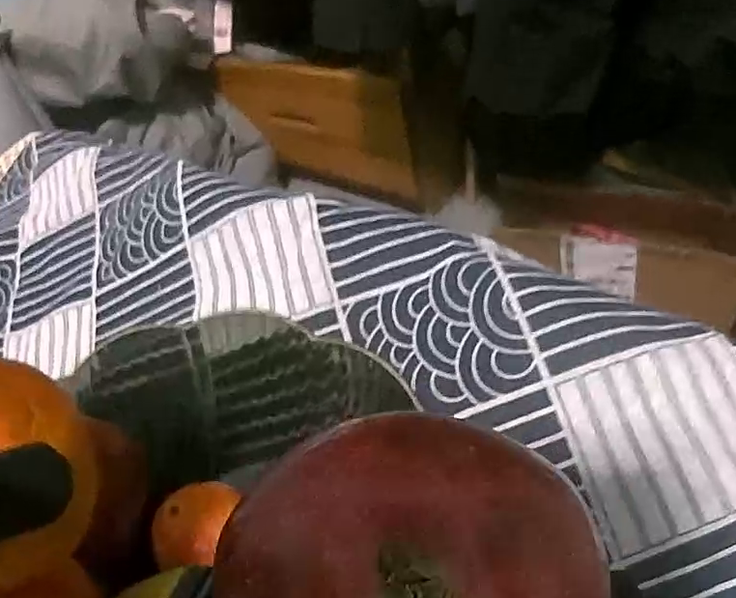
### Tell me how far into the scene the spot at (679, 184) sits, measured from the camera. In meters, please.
Along the camera's viewing axis, the spot at (679, 184) is 0.605 m out.

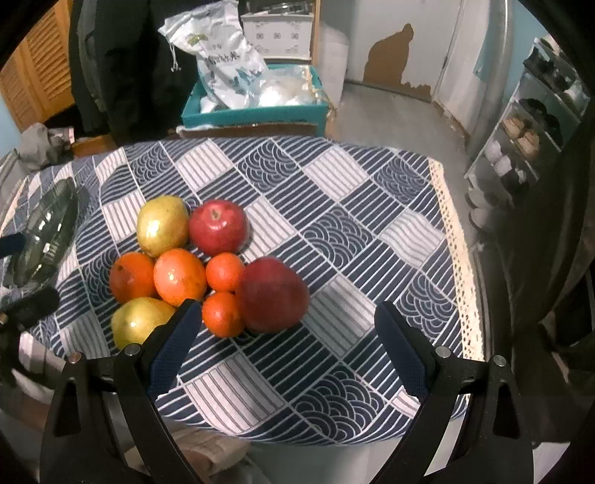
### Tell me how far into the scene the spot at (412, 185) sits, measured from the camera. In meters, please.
Along the camera's viewing axis, the spot at (412, 185) is 0.318 m out.

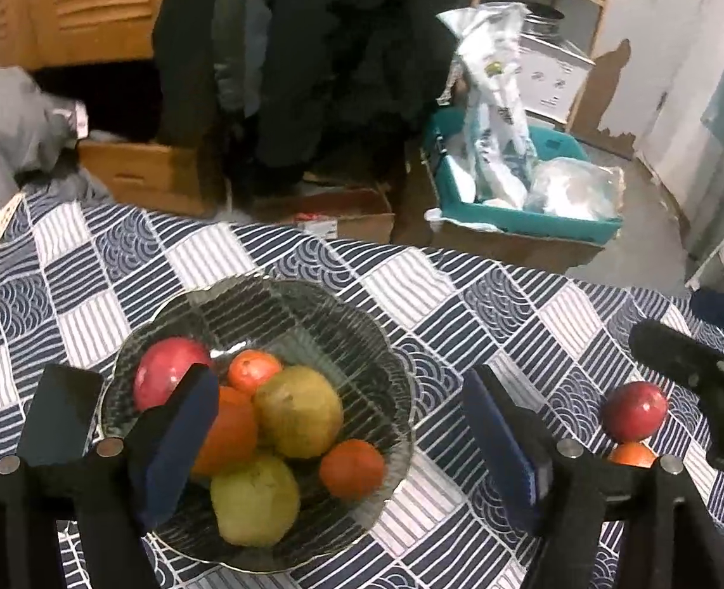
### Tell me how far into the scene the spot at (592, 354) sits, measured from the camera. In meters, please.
Along the camera's viewing axis, the spot at (592, 354) is 0.404 m out.

